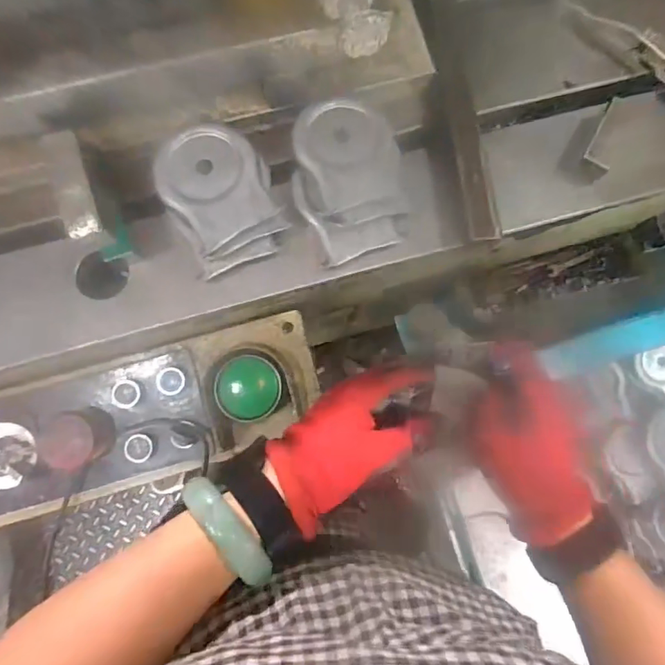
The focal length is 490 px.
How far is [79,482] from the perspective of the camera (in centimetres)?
53.9

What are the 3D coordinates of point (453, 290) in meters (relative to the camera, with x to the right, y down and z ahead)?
(0.199, -0.072, 0.792)

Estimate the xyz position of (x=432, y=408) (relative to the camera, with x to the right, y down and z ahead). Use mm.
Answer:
(66, 49, 325)

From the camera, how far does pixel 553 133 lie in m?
0.544

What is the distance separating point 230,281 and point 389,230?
0.174 metres

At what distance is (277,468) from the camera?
0.303 m

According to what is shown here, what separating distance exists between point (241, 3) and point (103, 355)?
376 millimetres

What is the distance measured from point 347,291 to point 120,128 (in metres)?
0.315

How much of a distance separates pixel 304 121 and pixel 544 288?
53.8cm

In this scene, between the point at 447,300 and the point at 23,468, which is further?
the point at 447,300

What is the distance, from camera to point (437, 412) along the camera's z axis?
32.6 cm

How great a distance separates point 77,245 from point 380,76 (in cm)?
36.3

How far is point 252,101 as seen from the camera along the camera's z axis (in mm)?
488

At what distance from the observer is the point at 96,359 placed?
1.767 ft

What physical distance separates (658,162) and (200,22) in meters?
0.560

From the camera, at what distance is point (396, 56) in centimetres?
49.5

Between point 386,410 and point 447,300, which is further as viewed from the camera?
point 447,300

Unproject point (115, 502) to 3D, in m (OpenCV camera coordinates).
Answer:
(-0.234, 0.181, 0.542)

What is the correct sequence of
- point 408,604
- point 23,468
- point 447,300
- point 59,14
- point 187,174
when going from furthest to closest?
point 447,300
point 23,468
point 187,174
point 59,14
point 408,604

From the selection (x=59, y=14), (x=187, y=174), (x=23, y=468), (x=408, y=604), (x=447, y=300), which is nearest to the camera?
(x=408, y=604)

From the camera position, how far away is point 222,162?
0.464 metres

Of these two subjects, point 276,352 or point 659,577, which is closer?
point 276,352

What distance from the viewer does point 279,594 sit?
0.957 feet
